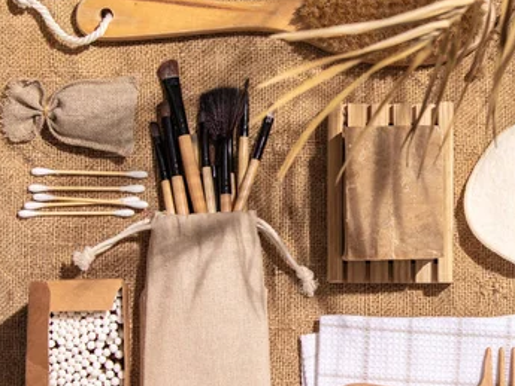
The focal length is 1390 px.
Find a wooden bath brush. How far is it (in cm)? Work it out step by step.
Pixel: (302, 12)
Edges: (75, 21), (490, 3)
Apparent size = √((490 - 75)² + (21 - 3)²) = 415 px
Actual size ≈ 27.6 cm
Distance = focal length · actual size / apparent size = 1390 · 27.6 / 415 = 92.4 cm
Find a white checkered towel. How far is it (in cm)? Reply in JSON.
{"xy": [460, 374], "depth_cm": 94.1}
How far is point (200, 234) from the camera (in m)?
0.93
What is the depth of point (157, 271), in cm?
92.7
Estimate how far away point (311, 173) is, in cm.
94.8
